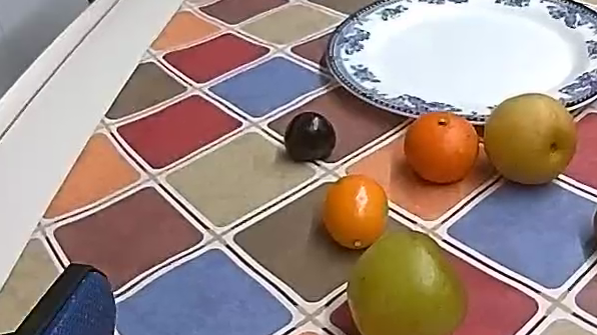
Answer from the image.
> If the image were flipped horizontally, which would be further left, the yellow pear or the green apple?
the yellow pear
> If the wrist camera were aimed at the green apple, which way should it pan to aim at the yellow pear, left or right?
right
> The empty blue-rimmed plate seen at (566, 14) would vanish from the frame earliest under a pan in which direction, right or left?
left
